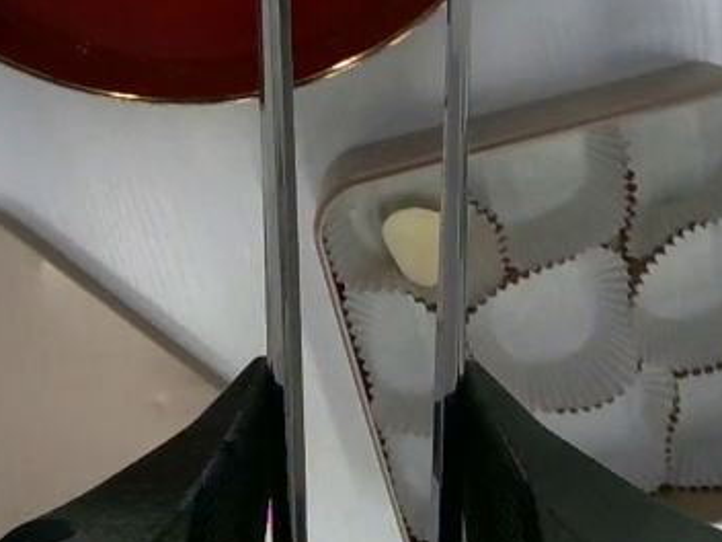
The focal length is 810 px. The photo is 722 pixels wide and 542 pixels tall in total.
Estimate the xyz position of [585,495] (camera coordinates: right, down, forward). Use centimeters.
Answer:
(2.4, 2.4, 8.5)

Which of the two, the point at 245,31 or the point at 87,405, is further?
the point at 87,405

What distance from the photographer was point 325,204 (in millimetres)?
296

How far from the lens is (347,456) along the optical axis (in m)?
0.39

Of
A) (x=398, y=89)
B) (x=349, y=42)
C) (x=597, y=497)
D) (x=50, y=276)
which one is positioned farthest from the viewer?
(x=50, y=276)

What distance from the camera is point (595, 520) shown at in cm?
7.7

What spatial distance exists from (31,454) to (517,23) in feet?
0.98

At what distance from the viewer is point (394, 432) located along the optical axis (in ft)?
1.14

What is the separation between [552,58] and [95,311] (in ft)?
0.74

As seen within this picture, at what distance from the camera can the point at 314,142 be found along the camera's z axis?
0.34 m

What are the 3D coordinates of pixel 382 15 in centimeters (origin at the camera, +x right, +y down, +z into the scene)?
(0.8, -9.8, 31.0)

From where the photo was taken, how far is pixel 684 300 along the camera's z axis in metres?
0.35

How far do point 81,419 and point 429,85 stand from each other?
0.733ft

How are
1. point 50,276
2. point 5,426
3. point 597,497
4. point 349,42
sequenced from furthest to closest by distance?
point 5,426 → point 50,276 → point 349,42 → point 597,497

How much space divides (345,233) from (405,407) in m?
0.08

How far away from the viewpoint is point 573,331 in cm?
35.4

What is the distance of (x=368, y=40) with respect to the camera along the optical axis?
302mm

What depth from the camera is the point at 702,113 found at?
0.32m

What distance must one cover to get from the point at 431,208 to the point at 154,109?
0.396ft

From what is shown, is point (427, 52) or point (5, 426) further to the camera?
point (5, 426)

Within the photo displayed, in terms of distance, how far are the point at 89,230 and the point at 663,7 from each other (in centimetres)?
25.6

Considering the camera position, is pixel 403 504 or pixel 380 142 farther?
pixel 403 504

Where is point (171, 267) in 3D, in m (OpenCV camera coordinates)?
(-0.083, -0.001, 0.357)
